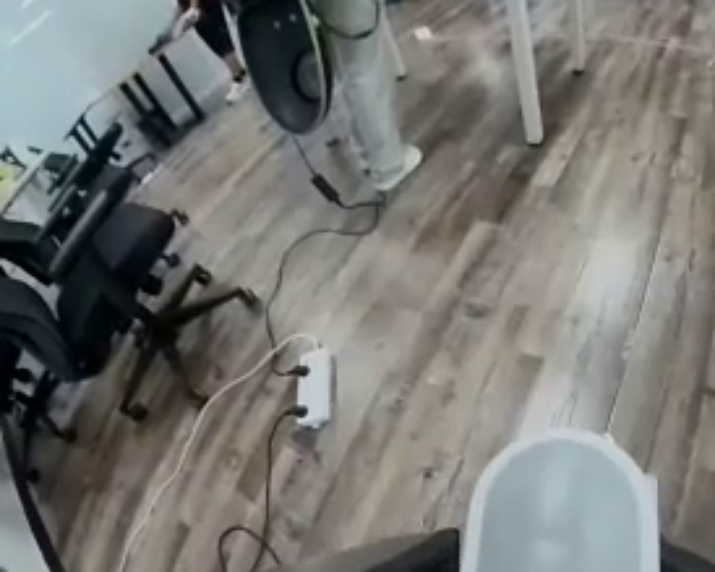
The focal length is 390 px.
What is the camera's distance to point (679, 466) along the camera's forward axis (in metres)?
0.559

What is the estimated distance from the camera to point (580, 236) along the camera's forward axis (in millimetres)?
1051

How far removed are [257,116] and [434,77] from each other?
1.465 m

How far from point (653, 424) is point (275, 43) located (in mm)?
1490

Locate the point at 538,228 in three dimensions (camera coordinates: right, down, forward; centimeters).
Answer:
(54.2, -19.4, 114.7)

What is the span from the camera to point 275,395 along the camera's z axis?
4.133ft

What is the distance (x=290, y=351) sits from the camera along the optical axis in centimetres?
134.0

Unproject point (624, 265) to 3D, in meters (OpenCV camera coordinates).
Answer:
(0.709, -0.080, 0.914)

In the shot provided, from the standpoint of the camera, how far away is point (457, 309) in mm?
1102

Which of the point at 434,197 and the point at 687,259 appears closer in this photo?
the point at 687,259

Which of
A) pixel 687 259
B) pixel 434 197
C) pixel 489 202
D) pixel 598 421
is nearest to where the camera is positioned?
pixel 598 421

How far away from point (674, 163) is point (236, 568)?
1863 millimetres

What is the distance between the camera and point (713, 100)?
1173mm

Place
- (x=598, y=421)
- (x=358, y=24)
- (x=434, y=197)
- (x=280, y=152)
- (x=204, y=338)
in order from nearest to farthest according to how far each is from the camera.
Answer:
1. (x=598, y=421)
2. (x=358, y=24)
3. (x=434, y=197)
4. (x=204, y=338)
5. (x=280, y=152)

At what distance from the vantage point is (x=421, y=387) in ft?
3.311

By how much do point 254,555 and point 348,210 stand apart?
1241mm

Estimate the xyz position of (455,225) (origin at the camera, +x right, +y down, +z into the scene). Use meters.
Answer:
(0.315, -0.207, 1.326)

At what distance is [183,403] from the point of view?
1477mm

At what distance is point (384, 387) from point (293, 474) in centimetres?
34.1

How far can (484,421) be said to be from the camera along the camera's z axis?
86.2cm

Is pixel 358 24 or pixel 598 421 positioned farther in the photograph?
pixel 358 24

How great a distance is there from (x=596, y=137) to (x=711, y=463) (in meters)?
1.267

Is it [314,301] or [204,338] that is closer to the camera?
[314,301]
